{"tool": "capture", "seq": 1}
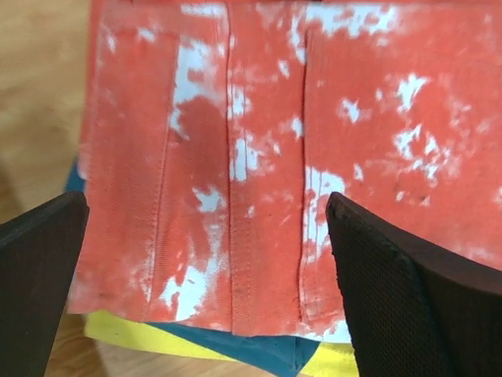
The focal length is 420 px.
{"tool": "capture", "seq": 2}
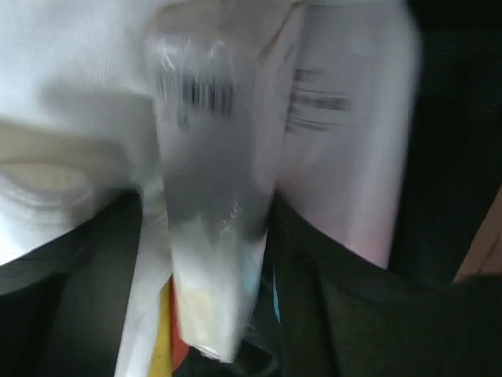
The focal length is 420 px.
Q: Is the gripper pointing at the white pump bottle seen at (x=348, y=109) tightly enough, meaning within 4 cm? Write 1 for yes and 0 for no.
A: 0
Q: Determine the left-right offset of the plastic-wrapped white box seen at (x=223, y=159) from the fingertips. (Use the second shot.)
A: Right by 0.7 cm.
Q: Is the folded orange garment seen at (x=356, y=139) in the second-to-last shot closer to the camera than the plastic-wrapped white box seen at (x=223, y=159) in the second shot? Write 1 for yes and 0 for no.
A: 0
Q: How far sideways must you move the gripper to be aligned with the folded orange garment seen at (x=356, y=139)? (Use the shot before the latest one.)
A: Right by 8.2 cm.
